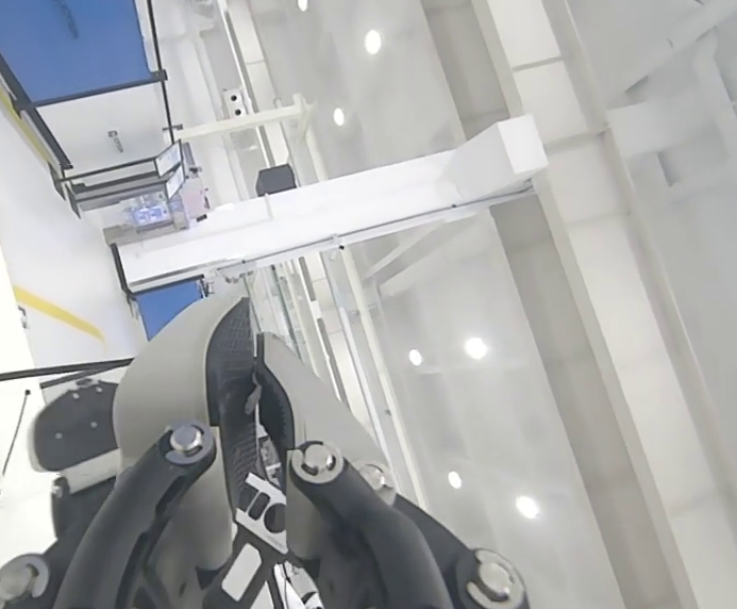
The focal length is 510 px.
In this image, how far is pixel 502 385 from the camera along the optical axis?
13.915 ft

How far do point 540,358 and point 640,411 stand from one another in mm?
846

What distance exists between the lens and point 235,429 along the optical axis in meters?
0.114

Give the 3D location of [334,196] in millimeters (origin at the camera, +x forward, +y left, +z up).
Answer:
(3628, 264, 792)

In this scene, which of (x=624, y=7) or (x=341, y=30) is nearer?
(x=624, y=7)

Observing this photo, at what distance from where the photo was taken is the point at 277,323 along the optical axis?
5.314m

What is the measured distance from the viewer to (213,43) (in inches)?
203.95

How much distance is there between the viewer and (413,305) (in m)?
5.122

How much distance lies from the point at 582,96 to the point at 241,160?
3.189 m

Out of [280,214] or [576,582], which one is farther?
[576,582]

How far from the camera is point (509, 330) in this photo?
406.3 cm

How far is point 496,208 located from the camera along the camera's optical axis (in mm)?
3965

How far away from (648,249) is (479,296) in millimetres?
1289

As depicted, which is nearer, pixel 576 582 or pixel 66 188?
pixel 66 188

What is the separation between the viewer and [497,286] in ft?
13.415

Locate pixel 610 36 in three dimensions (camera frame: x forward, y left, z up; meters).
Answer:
(3.125, -1.287, 1.476)

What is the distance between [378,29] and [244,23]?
198.8 centimetres
